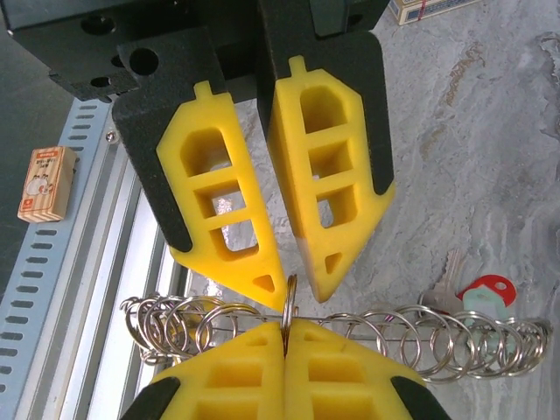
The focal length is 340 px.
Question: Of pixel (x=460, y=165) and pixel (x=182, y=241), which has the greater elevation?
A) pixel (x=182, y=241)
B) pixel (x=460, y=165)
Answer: A) pixel (x=182, y=241)

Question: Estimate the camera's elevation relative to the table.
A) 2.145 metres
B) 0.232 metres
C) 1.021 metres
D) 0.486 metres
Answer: B) 0.232 metres

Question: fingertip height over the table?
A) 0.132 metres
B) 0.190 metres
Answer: A) 0.132 metres

